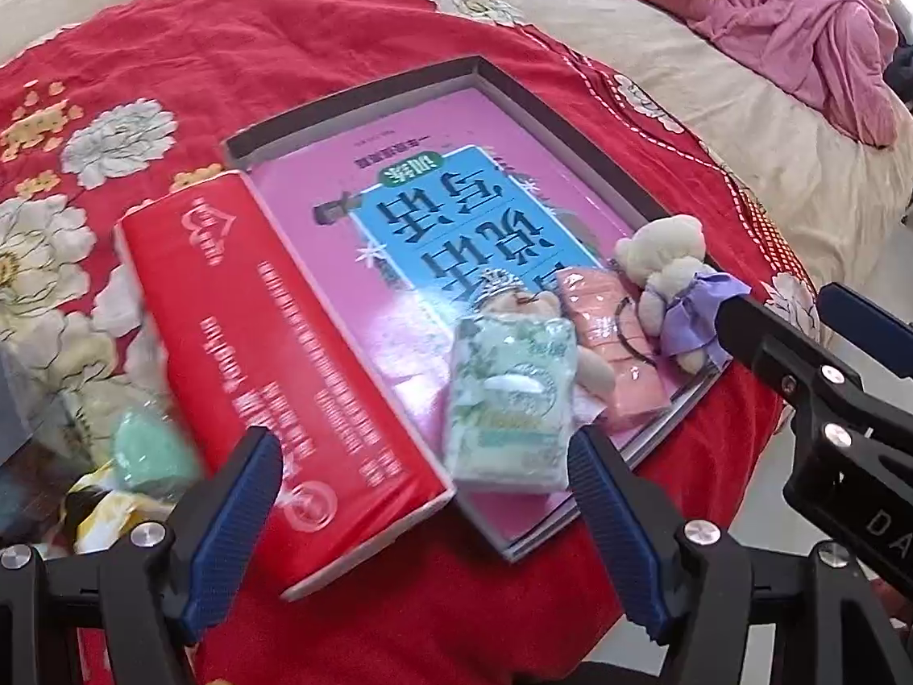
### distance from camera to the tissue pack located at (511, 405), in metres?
0.199m

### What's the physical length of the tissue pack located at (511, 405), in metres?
0.078m

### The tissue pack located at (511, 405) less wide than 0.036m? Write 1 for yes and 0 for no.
0

